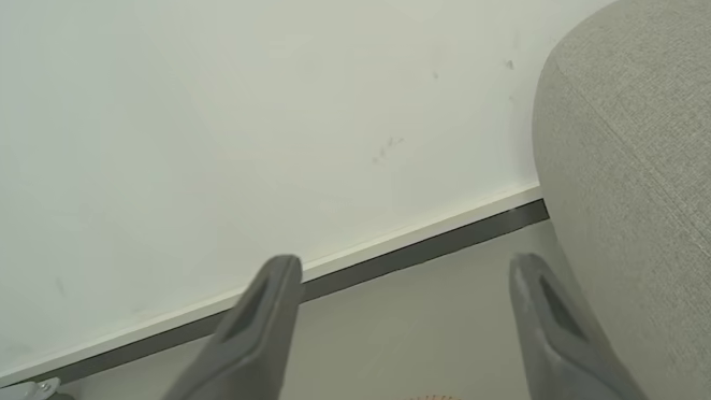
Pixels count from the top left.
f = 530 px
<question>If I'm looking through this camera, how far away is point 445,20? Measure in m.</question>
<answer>0.628 meters.</answer>
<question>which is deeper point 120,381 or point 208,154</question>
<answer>Point 120,381.</answer>
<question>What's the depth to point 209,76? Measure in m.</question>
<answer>0.684 meters.</answer>
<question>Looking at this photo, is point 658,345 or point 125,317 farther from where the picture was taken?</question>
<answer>Point 125,317.</answer>
